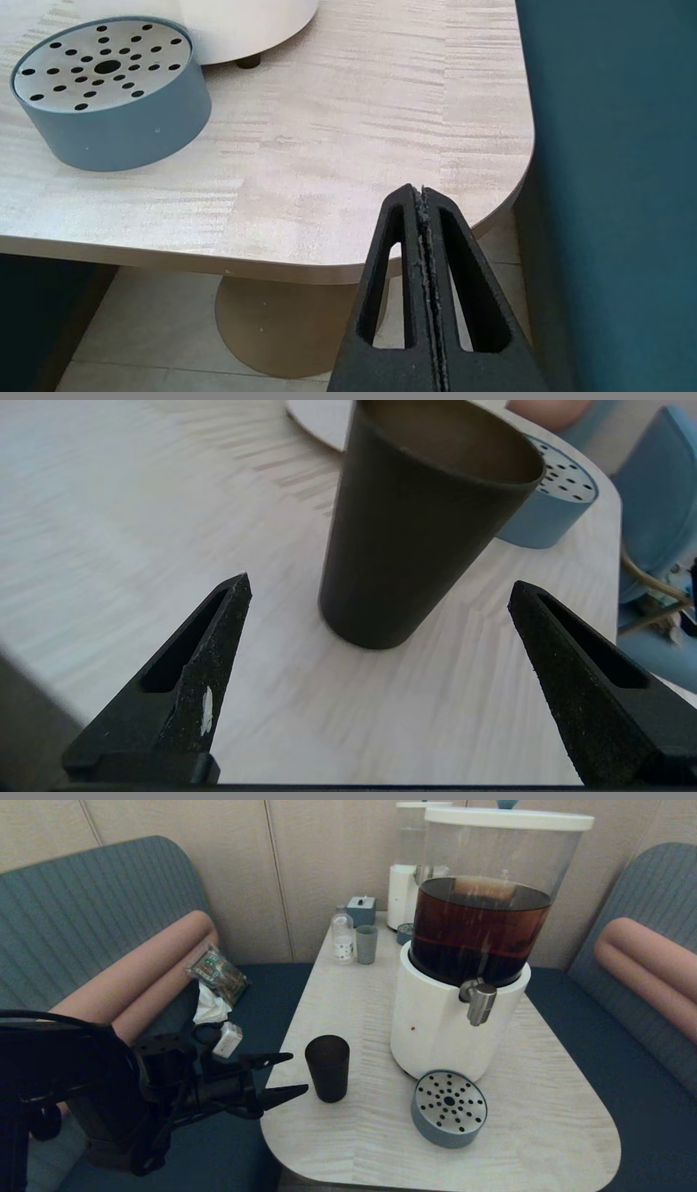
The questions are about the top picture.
the round blue drip tray at (109, 91) grasp width (inches):
4.4
the round blue drip tray at (109, 91) camera depth (inches):
12.4
